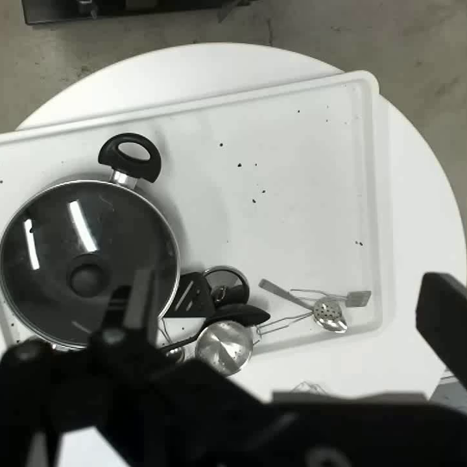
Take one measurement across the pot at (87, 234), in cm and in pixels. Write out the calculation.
Physical size: about 25.1 cm
Edge pixels: (0, 282), (162, 215)
Size in the image = sqrt((162 - 0)^2 + (282 - 215)^2) = 175 px
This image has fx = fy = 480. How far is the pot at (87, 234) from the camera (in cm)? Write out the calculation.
Distance = focal length * physical size / size in the image = 480 * 25.1 / 175 = 68.8 cm
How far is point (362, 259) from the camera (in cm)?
78.0
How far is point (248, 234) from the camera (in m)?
0.771
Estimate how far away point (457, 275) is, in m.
0.799
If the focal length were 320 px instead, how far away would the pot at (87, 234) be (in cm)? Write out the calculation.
Distance = focal length * physical size / size in the image = 320 * 25.1 / 175 = 45.9 cm
